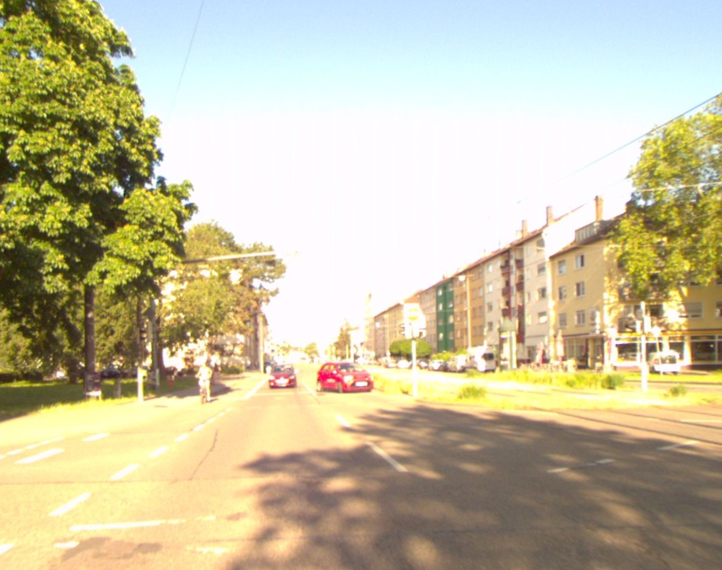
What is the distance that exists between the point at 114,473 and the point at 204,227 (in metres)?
40.2

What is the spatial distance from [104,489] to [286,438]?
547 cm

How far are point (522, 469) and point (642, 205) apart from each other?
2186 inches

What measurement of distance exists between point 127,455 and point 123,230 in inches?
453

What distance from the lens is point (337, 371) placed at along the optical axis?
28589 mm

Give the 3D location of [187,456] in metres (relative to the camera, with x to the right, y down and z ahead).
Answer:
(-3.07, 3.00, 10.20)

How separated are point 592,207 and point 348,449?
68459mm

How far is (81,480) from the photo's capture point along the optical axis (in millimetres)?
8105

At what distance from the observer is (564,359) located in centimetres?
6564

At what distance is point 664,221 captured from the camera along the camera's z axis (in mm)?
56701

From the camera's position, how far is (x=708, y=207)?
2018 inches

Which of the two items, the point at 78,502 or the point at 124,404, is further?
the point at 124,404

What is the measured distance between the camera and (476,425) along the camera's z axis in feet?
46.0

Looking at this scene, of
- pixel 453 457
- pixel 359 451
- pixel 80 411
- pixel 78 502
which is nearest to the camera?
pixel 78 502

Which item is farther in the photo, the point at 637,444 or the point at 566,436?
the point at 566,436

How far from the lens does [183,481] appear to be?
8.02 m

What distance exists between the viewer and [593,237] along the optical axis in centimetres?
6290

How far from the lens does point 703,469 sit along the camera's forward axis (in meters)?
8.66

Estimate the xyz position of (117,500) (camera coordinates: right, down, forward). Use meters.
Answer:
(-2.96, 2.59, 6.85)

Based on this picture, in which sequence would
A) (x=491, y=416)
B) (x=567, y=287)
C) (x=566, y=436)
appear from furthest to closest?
1. (x=567, y=287)
2. (x=491, y=416)
3. (x=566, y=436)

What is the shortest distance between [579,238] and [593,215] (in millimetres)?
5605

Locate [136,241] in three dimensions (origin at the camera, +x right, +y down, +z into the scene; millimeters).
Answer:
(-6688, -1239, 17697)

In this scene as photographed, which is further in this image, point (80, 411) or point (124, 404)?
point (124, 404)
